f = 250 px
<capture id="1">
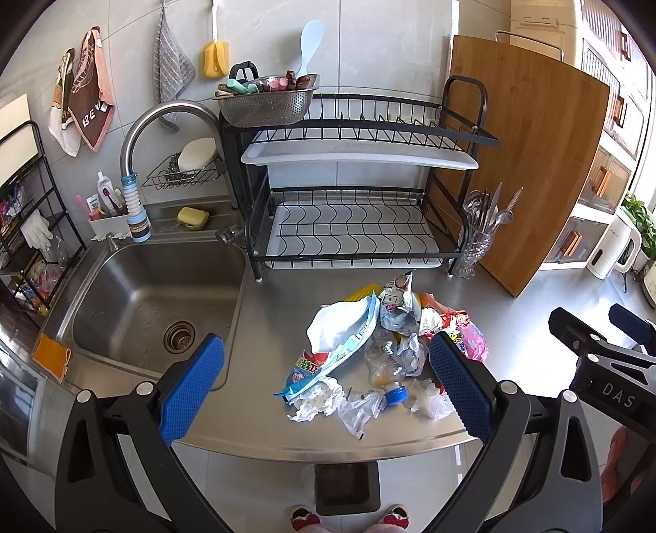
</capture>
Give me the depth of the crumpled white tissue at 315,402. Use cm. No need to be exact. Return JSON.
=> {"estimate_cm": 31}
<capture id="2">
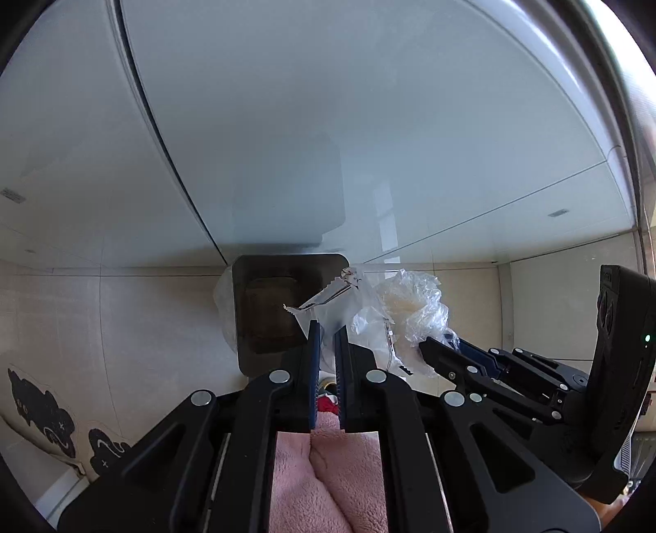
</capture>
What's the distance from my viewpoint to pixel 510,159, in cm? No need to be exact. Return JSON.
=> {"estimate_cm": 16}
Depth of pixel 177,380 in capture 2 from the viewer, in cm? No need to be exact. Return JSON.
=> {"estimate_cm": 59}
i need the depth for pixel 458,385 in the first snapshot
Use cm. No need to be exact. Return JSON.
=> {"estimate_cm": 8}
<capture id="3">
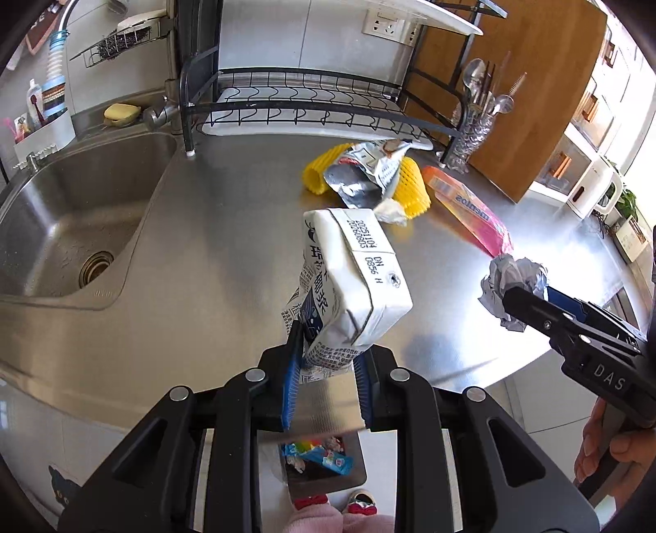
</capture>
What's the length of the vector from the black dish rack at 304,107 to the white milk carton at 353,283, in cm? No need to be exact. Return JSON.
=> {"estimate_cm": 28}
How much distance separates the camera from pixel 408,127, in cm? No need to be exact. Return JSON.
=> {"estimate_cm": 38}
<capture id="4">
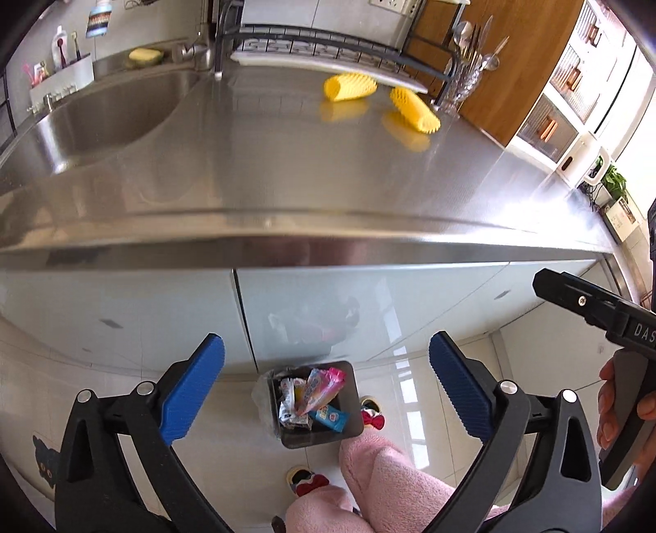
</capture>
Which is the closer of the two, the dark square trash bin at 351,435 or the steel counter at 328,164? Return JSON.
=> {"estimate": "steel counter"}
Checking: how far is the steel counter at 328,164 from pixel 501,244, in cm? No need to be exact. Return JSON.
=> {"estimate_cm": 18}
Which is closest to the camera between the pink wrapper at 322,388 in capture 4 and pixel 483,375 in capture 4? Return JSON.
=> {"estimate": "pixel 483,375 in capture 4"}
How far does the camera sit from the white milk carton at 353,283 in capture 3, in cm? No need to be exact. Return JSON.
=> {"estimate_cm": 8}
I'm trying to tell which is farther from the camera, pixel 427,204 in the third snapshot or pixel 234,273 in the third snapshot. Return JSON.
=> {"estimate": "pixel 427,204 in the third snapshot"}
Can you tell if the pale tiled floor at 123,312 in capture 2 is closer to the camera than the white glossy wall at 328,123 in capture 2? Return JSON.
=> {"estimate": false}
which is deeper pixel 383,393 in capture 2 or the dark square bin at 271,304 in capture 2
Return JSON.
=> {"estimate": "dark square bin at 271,304 in capture 2"}
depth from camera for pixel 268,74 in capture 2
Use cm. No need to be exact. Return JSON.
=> {"estimate_cm": 9}
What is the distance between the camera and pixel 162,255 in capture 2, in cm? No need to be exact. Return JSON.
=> {"estimate_cm": 46}
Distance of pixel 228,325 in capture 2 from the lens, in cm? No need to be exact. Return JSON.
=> {"estimate_cm": 48}
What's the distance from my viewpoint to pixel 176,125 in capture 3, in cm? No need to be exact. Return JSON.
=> {"estimate_cm": 35}
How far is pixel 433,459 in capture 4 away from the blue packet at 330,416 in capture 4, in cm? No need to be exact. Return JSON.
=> {"estimate_cm": 62}
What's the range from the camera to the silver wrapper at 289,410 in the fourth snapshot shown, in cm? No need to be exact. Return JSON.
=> {"estimate_cm": 58}
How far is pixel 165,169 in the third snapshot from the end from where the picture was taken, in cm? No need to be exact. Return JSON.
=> {"estimate_cm": 16}
